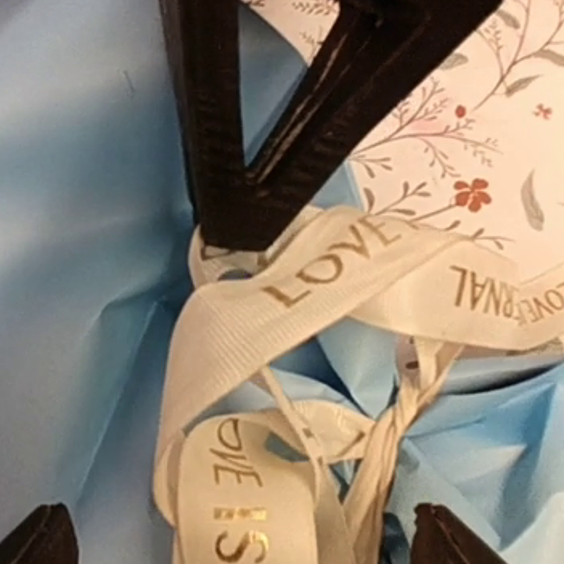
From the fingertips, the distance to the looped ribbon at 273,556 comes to 0.007 m.
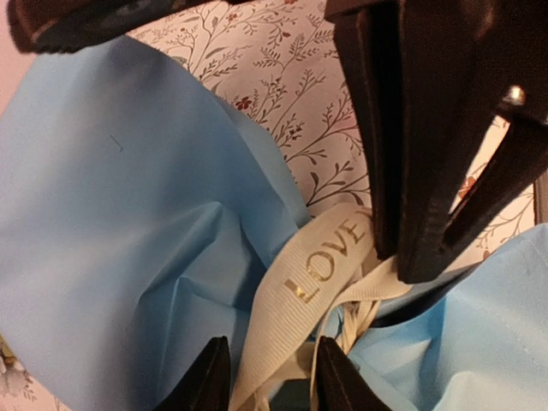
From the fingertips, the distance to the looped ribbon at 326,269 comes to 0.037 m.
